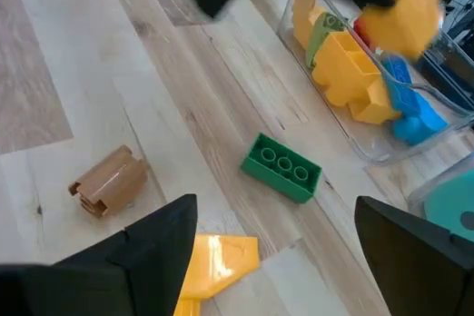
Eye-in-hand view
Q1. If a cover slid in from the right edge of the image, would the green block @ [274, 164] be hidden before or after the small yellow block @ [192, 304]?
A1. before

Q2. If you listed the objects in the order a Hebrew reader scans a line, which comes last, the small yellow block @ [192, 304] or the green block @ [274, 164]?
A2. the small yellow block

Q3. Suppose the green block @ [274, 164] were placed in the small yellow block @ [192, 304]'s spot. Would it appear smaller in the camera image than it does now?
A3. no

